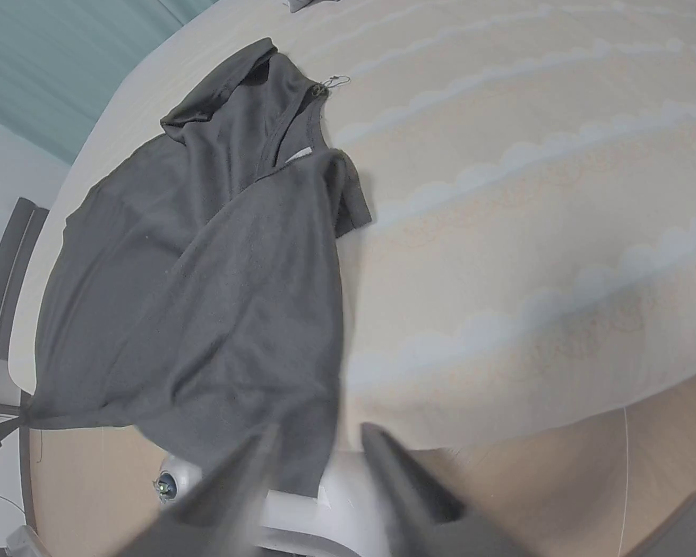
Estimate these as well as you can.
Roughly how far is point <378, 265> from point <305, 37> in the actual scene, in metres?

0.313

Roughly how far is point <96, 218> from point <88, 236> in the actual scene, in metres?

0.031

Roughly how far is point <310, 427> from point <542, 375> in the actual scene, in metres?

0.112

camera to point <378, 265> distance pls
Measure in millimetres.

144

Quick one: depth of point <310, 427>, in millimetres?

127

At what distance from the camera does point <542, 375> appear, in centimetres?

10.6

